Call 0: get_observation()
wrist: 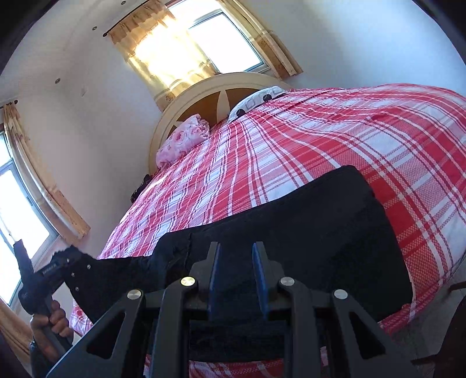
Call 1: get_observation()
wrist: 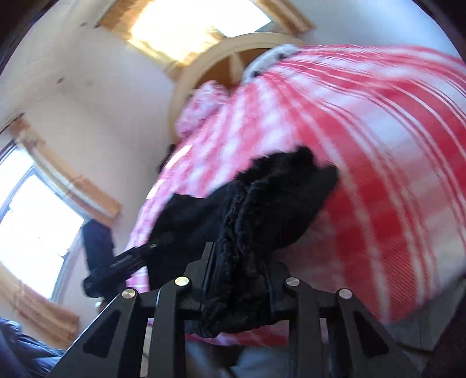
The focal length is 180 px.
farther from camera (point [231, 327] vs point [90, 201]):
Point [90, 201]
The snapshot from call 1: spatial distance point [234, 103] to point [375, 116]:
1.035 m
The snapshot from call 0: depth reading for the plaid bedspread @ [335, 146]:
0.231 m
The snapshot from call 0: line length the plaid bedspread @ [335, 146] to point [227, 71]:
1.912 m
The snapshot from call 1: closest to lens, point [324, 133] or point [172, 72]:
Point [324, 133]
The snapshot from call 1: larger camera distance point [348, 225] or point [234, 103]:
Point [234, 103]
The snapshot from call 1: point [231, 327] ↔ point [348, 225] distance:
0.141 m
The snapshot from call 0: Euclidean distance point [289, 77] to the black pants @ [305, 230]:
1.968 m
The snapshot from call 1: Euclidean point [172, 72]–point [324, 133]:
1.911 m
